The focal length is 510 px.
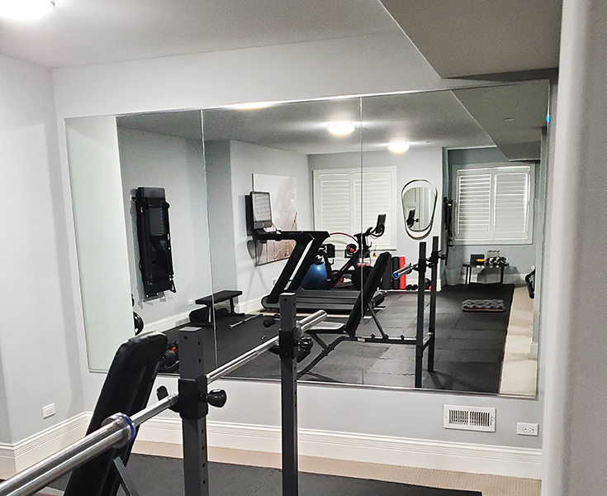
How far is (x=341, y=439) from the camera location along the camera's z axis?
10.2 feet

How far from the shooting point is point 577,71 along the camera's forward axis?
0.40 metres

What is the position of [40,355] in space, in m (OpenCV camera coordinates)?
(-1.66, 0.68, 3.23)

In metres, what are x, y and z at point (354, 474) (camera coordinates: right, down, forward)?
(0.29, 1.30, 2.93)

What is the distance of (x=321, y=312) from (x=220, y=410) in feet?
4.75

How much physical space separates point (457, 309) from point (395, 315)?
0.35 metres

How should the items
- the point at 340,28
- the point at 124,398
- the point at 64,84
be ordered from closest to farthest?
the point at 124,398
the point at 340,28
the point at 64,84

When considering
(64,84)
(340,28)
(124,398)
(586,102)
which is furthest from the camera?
(64,84)

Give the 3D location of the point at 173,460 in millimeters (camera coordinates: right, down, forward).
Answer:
(-811, 1322, 3184)

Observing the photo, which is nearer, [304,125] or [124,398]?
[124,398]

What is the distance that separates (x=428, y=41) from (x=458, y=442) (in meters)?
2.19

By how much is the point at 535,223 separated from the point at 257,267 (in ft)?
5.26

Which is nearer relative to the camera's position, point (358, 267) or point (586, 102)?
point (586, 102)

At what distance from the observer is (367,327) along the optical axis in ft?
9.92

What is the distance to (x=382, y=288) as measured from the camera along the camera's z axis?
120 inches

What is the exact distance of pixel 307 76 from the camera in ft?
9.55

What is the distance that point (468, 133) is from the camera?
2.84 metres

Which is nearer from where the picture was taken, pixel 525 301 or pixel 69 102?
pixel 525 301

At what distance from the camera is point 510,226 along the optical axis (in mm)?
2768

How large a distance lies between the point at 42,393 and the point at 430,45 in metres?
3.03

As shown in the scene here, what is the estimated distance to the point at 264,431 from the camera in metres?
3.25

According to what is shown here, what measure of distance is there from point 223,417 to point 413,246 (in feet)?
5.39

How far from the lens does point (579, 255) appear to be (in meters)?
0.40
